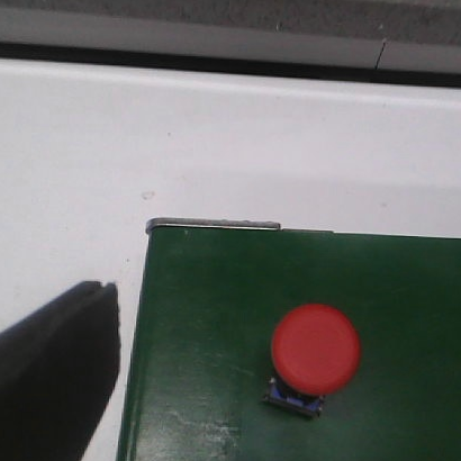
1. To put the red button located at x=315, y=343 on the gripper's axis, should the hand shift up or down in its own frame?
down
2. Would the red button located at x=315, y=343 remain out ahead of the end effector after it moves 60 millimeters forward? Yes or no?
yes
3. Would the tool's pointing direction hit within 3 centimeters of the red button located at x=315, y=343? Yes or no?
no
